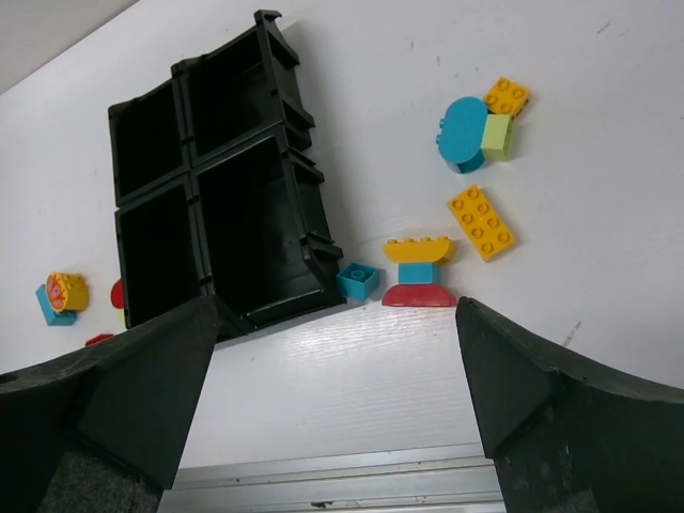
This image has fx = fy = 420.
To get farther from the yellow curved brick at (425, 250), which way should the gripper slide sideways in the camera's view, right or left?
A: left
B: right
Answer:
A
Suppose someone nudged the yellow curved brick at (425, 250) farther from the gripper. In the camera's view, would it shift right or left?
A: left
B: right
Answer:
B
